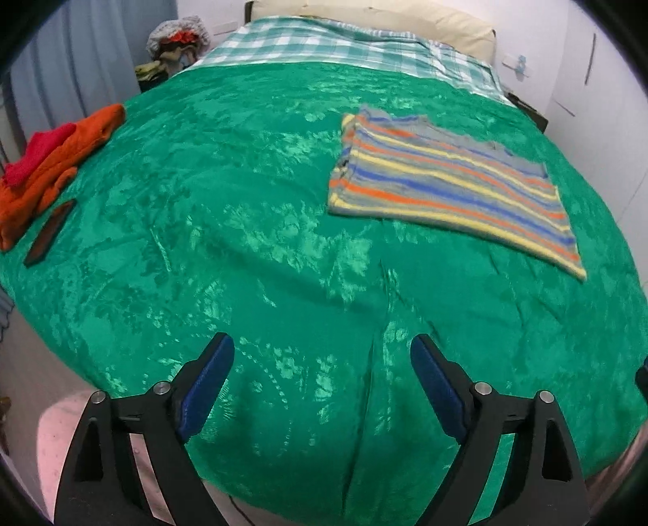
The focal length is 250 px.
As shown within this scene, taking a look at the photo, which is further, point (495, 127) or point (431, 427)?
point (495, 127)

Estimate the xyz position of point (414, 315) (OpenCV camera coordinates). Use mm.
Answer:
(70, 36, 174)

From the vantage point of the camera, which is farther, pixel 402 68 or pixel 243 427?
pixel 402 68

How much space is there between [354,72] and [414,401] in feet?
3.040

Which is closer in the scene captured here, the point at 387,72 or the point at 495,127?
the point at 495,127

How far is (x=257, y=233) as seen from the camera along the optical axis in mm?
218

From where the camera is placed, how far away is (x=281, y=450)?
0.390 ft

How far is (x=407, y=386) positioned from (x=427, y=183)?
0.226 metres

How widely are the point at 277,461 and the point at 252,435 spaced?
2.2 centimetres

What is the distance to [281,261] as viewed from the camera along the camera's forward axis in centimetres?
20.0

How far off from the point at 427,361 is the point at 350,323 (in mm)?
82

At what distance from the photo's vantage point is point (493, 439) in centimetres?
4.3

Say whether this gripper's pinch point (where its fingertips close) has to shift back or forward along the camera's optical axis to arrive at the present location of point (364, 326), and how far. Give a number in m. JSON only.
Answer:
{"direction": "forward", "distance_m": 0.039}

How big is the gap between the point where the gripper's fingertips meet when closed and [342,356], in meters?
0.038

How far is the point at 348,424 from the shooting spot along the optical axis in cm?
13.0

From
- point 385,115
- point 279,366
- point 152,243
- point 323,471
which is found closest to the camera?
point 323,471

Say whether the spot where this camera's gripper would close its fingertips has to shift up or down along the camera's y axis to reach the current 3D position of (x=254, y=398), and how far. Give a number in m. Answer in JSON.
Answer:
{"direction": "down", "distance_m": 0.048}

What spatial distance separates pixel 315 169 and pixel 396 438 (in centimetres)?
27.6

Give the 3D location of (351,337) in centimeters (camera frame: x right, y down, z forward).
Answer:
(2.1, 4.8, 16.4)

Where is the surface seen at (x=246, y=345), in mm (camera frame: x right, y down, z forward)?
(-50, 53, 159)

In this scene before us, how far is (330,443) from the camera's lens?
12.3 cm

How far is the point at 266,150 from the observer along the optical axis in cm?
30.3

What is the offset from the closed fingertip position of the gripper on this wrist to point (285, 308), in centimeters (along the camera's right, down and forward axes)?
(-2.4, -0.5, 4.6)

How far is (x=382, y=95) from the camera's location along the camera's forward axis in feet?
1.602

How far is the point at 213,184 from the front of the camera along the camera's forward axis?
0.856ft

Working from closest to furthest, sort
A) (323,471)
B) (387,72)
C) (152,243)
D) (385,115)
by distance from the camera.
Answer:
(323,471)
(152,243)
(385,115)
(387,72)

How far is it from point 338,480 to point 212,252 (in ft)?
0.660
